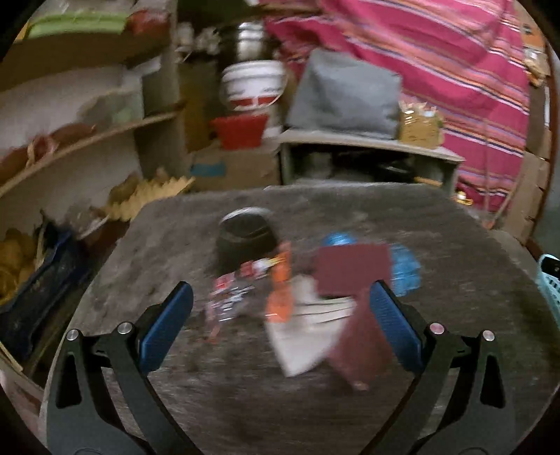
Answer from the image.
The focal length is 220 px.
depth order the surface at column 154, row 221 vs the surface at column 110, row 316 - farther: The surface at column 154, row 221
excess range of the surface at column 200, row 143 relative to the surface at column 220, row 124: 12.1 cm
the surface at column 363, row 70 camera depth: 64.6 cm
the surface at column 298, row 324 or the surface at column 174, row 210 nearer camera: The surface at column 298, row 324
